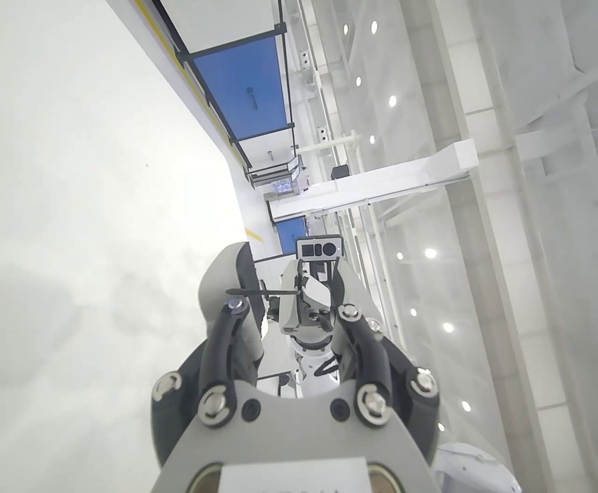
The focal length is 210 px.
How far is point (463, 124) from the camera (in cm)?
278.9
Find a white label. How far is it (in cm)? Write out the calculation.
Location: (333, 475)
Edge pixels: (221, 475), (368, 475)
Span in pixels = 368 - 221 = 147 px
Actual span ≈ 3.3 cm
Distance from the camera = focal length * actual span / span in pixels = 210 * 3.3 / 147 = 4.7 cm
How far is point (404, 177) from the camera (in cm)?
307.9
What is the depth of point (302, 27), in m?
3.86
